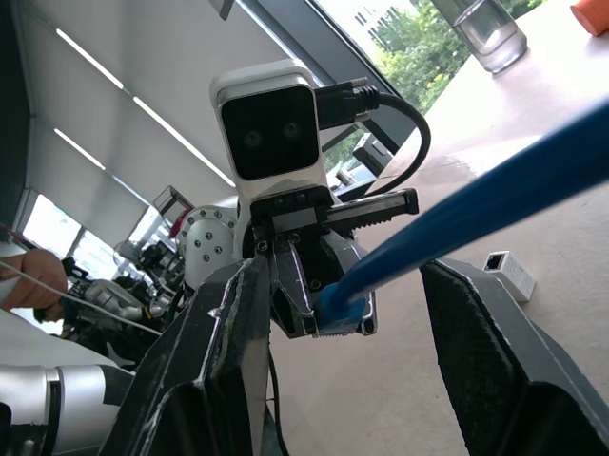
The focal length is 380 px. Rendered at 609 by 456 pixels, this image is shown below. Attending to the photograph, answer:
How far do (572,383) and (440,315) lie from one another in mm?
30

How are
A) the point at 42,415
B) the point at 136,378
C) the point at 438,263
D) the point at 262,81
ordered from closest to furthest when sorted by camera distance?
1. the point at 136,378
2. the point at 438,263
3. the point at 262,81
4. the point at 42,415

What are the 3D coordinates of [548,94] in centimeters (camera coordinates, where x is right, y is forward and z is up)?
(29.6, 44.1, 16.1)

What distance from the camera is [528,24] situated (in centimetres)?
64.4

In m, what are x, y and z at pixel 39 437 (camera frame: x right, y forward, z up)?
(-0.176, 0.251, -0.141)

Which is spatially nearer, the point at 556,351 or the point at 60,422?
the point at 556,351

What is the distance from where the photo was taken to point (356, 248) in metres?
0.160

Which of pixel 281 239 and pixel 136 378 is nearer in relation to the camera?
pixel 136 378

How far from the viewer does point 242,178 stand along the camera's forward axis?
18.3 centimetres

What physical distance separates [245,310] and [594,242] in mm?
286

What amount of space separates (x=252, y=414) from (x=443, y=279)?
0.048m

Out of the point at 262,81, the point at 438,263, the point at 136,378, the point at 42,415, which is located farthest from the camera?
the point at 42,415

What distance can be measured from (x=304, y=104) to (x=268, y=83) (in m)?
0.018

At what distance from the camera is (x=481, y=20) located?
58.9 cm

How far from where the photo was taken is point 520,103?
0.481 m

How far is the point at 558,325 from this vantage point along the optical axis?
0.787 ft

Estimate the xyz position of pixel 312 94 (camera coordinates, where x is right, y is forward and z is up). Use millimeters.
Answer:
(5, 164, 59)

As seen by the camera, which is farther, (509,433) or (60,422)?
(60,422)

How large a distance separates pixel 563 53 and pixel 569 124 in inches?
22.90

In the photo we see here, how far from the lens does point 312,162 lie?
187 mm

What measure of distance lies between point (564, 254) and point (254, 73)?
255 millimetres

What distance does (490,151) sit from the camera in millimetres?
460

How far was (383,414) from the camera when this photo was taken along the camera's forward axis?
0.306m
